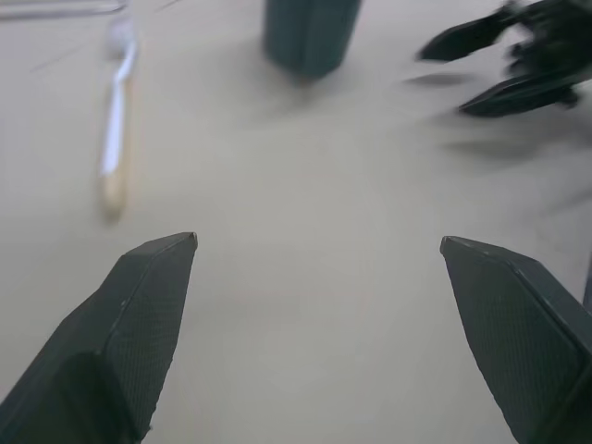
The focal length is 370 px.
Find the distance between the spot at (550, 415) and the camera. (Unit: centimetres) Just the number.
6.1
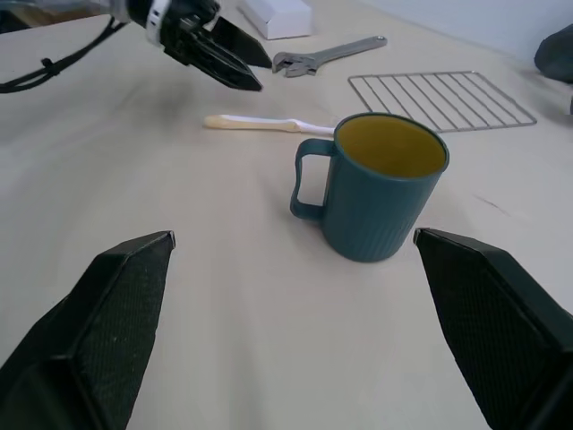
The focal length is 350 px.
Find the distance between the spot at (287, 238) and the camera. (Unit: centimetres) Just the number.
31.2
